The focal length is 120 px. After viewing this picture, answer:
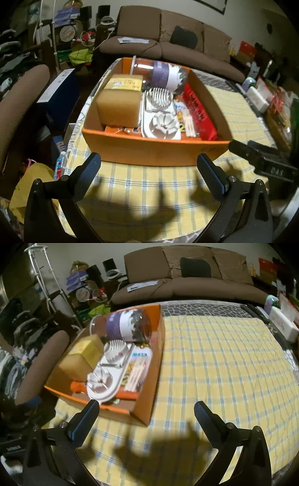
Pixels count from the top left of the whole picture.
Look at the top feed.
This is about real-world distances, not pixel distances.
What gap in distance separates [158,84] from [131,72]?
0.075 metres

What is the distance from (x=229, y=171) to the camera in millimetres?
208

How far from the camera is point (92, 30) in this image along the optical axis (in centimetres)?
96.2

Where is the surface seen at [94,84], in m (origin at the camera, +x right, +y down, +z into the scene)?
(-0.539, -0.355, 1.018)

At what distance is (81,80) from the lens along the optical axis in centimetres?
104.8

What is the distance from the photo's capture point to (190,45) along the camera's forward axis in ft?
3.798

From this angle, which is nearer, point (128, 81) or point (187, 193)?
point (187, 193)

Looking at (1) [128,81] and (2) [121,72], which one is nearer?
(1) [128,81]

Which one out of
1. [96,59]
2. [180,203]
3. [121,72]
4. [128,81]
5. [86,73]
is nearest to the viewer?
[180,203]

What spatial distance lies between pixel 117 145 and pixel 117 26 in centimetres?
167.0

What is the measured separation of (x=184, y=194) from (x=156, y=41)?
1419mm

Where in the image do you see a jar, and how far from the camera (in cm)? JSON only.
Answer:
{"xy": [164, 77], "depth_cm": 27.1}

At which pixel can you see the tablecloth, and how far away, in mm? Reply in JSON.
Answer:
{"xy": [149, 187], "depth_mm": 174}

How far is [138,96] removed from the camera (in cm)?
19.5

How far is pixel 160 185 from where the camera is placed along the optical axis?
179mm

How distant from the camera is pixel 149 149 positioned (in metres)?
0.147

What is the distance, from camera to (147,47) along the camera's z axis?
0.887 m

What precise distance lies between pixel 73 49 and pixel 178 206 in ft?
4.754

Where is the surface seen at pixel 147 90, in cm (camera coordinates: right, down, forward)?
(-0.2, -7.7, 29.0)
